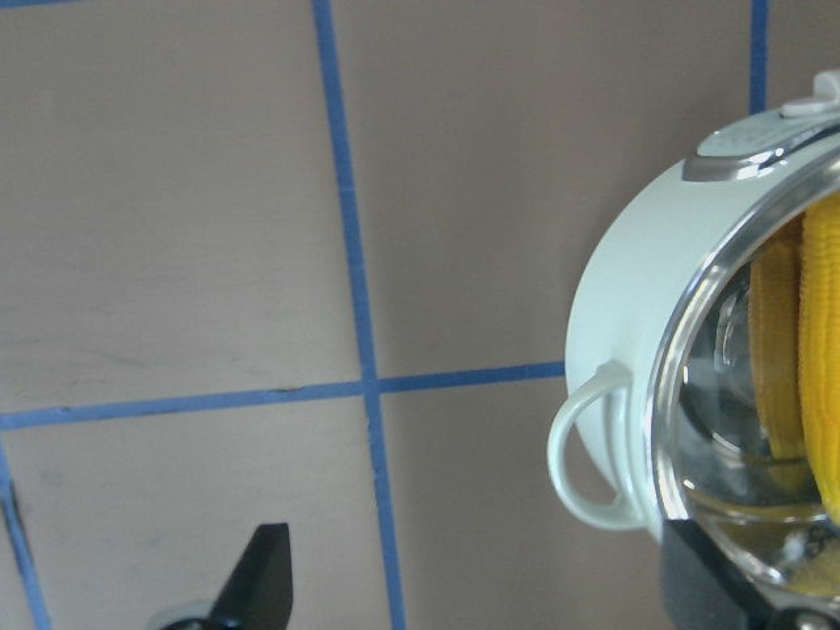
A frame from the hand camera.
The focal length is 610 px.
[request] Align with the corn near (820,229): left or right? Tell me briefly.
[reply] Right, I think.
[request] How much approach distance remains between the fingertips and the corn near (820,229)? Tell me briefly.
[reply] Close to 0.115 m.
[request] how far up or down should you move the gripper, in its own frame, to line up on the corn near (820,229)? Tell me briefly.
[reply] It's 0.085 m up in the gripper's frame.
